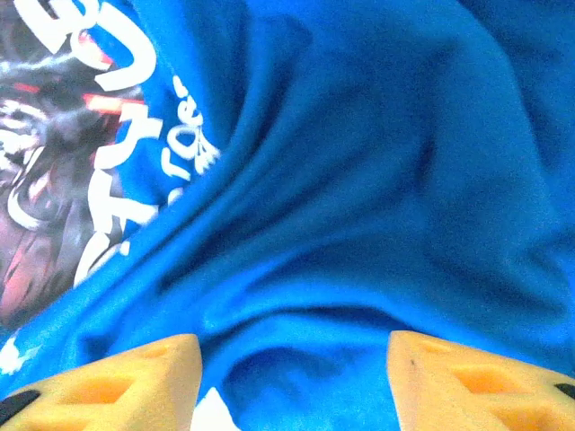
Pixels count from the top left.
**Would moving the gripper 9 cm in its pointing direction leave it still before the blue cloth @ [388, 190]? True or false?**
False.

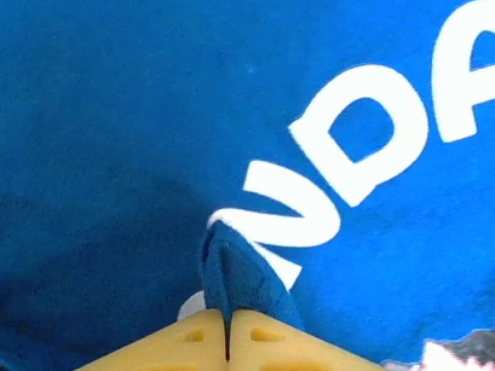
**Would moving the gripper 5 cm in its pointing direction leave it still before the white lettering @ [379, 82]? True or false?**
False.

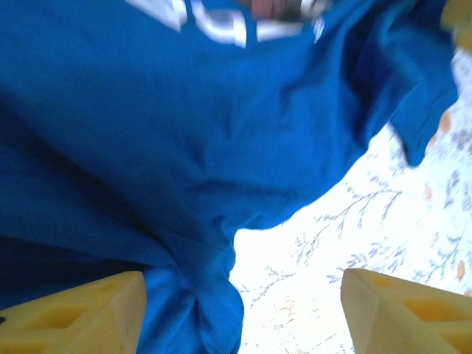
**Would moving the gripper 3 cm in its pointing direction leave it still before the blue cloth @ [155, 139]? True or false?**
True.

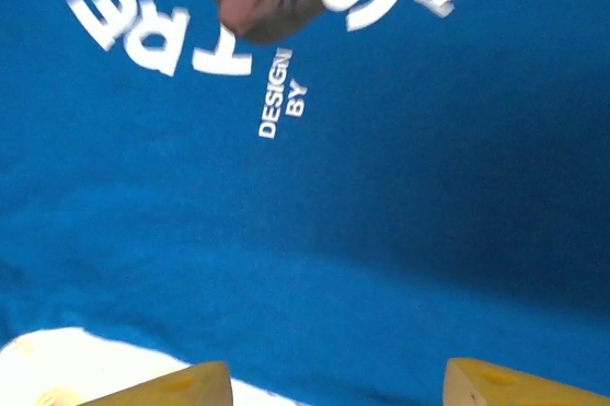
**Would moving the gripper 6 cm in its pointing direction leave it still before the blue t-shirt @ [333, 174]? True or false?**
True.

